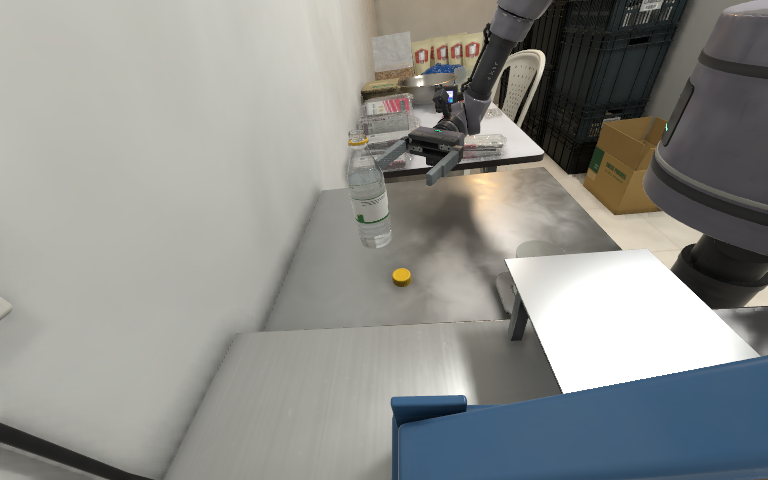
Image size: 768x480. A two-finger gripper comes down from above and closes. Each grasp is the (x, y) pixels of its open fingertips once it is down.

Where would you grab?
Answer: [[385, 281], [417, 277]]

